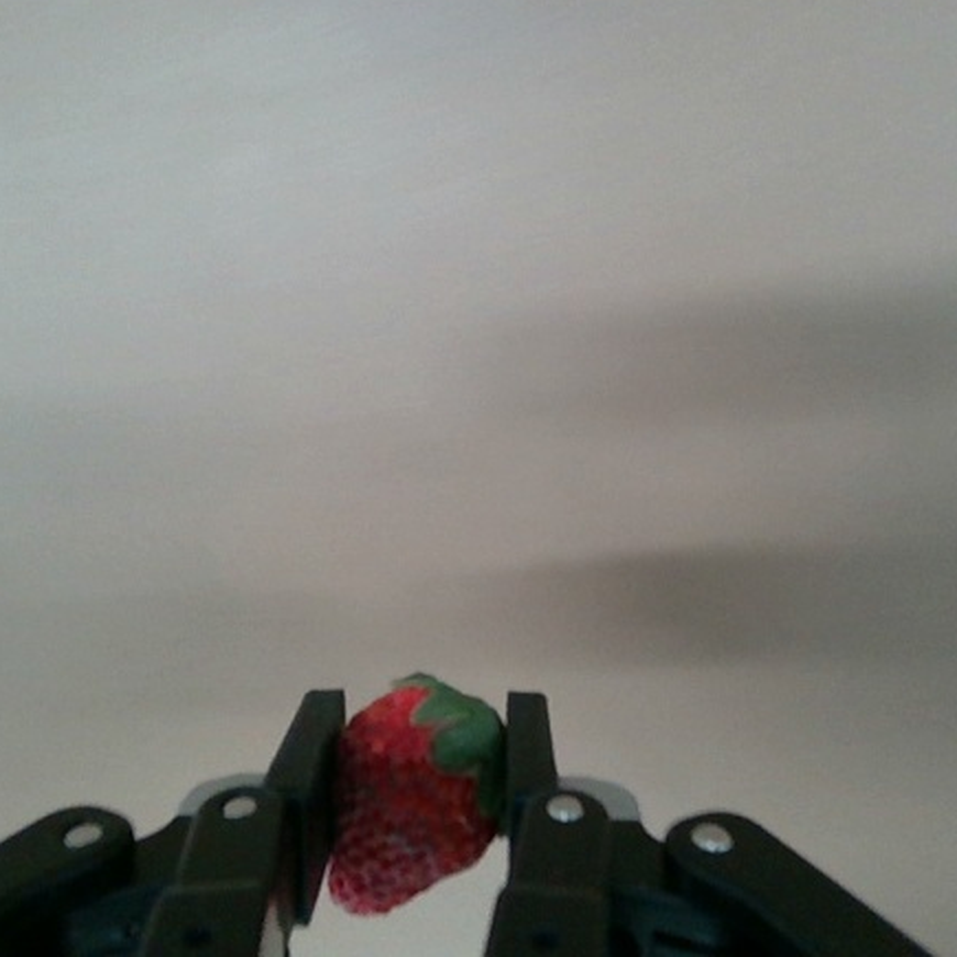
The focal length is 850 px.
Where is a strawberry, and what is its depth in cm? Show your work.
Location: (419, 793)
Endpoints: (411, 895), (427, 676)
Size in the image = sqrt((427 - 411)**2 + (895 - 676)**2) = 220 px
Actual size ~ 3.4 cm
Distance = focal length * actual size / size in the image = 850 * 3.4 / 220 = 13.1 cm
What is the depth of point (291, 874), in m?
0.117
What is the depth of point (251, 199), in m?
0.245
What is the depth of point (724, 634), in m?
0.259
